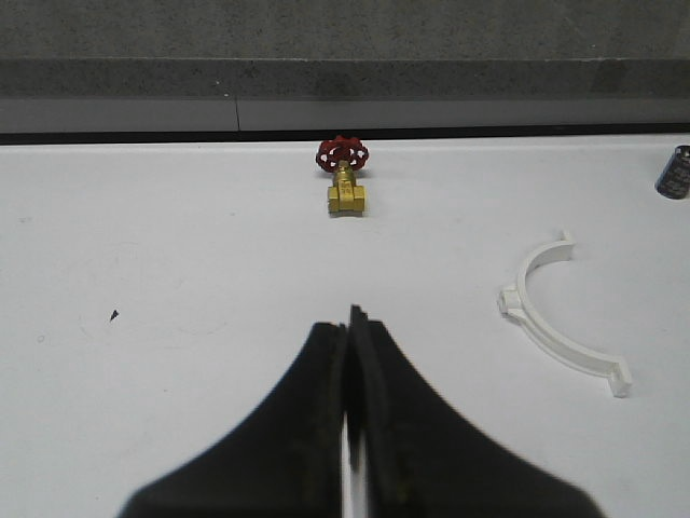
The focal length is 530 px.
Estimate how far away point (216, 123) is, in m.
0.573
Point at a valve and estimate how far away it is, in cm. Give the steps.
Pixel: (341, 157)
Edges: (342, 136), (342, 210)
Size in pixels = 210 − 136 = 74 px
Real size ≈ 7.2 cm
Depth = focal length × real size ÷ size in pixels = 530 × 7.2 ÷ 74 = 51.6 cm
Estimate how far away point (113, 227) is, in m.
0.477
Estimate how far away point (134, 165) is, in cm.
54.2
